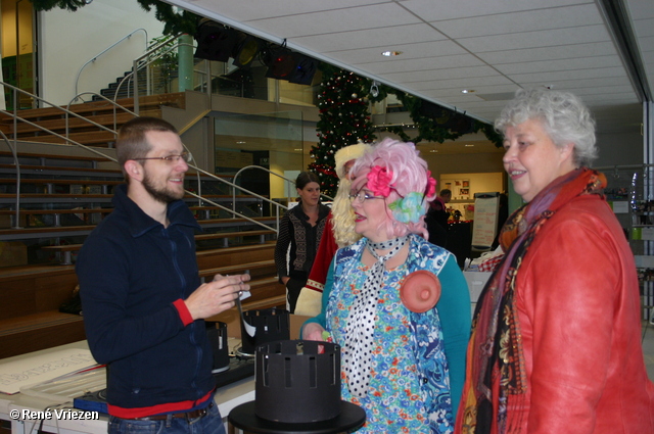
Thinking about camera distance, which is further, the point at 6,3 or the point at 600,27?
the point at 6,3

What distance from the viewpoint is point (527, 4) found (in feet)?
13.6

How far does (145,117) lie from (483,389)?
4.01ft

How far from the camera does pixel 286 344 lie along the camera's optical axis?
5.24 ft

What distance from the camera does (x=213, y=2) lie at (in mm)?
4137

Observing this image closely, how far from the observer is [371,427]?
5.77 ft

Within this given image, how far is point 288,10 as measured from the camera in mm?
4312

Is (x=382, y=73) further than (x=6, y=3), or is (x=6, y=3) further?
(x=6, y=3)

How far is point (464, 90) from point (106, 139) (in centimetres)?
535

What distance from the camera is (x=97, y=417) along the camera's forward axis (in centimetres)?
188

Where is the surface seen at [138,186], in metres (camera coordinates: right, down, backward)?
(-0.54, -0.09, -1.76)

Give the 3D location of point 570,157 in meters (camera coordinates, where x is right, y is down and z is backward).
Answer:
(0.59, -0.14, -1.49)

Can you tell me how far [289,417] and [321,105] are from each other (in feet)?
26.6

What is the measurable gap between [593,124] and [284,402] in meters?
1.02

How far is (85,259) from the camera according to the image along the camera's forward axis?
5.23 feet

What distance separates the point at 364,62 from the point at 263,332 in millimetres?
4361

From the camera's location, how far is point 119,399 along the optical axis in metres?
1.64

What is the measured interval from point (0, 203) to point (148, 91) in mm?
4476

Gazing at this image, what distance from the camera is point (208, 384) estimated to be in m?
1.77

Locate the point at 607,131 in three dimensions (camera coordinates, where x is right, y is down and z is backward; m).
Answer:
(5.90, -1.81, -12.86)

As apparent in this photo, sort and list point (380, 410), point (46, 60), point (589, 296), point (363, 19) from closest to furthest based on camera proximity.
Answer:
point (589, 296) < point (380, 410) < point (363, 19) < point (46, 60)

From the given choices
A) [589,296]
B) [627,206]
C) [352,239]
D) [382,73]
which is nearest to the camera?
[589,296]
